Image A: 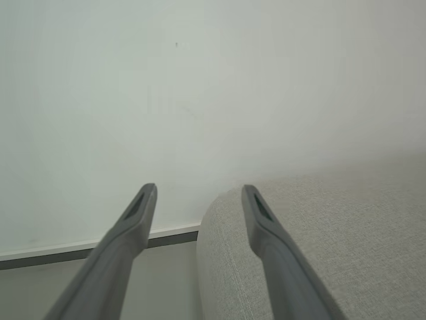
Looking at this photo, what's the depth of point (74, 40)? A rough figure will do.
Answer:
46 centimetres
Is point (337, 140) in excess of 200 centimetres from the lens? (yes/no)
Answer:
no
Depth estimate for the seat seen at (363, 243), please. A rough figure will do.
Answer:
24 centimetres
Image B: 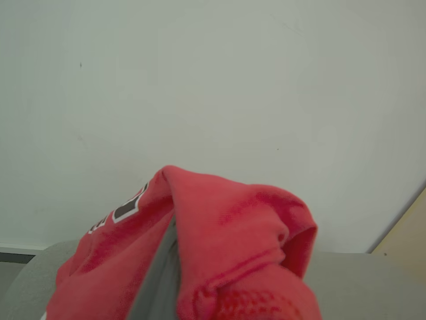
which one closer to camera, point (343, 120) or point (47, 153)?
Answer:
point (47, 153)
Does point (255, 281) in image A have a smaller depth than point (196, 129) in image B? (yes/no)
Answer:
yes
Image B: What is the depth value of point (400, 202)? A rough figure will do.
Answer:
76 centimetres
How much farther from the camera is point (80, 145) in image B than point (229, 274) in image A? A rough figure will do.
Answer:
22 centimetres
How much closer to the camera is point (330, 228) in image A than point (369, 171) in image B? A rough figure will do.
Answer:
40 centimetres
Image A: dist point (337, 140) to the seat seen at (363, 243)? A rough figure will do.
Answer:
50 centimetres
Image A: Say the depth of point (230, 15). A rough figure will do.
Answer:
49 centimetres
